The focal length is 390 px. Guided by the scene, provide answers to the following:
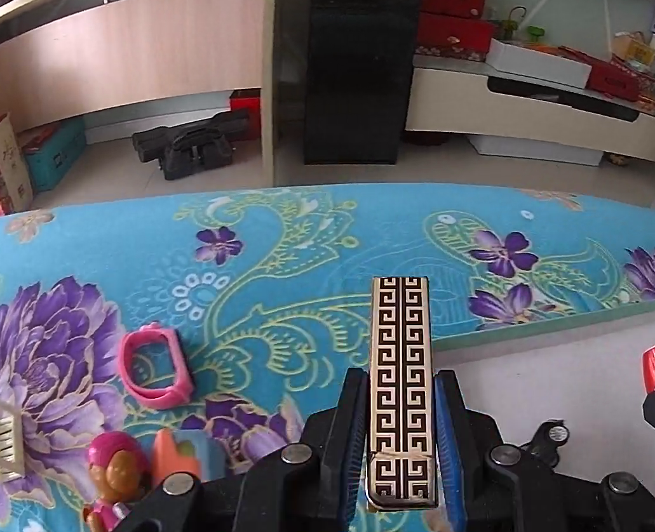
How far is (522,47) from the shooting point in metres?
1.091

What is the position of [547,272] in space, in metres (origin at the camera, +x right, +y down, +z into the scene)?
(0.192, 0.005, 0.304)

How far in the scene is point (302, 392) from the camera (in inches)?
9.24

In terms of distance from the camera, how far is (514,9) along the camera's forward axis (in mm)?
1219

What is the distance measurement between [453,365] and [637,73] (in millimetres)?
1901

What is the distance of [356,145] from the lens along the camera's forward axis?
124.0 cm

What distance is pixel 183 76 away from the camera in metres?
1.189

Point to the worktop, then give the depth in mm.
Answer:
(275, 275), 299 mm

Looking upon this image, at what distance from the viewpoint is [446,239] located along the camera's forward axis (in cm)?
33.0

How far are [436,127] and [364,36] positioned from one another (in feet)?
1.376

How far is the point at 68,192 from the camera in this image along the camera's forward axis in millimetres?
1188

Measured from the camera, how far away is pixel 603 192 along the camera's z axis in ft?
4.199

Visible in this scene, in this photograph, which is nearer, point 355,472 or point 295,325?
point 355,472

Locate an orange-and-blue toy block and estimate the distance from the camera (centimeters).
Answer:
(180, 459), 18.3 centimeters

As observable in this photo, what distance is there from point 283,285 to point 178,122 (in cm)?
143.6

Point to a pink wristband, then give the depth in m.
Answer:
(157, 367), 0.243 m

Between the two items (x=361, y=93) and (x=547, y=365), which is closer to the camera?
(x=547, y=365)

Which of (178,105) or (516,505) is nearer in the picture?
(516,505)

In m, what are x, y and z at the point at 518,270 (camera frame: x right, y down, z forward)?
(0.163, 0.004, 0.305)

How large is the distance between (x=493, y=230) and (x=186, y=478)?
0.335 meters
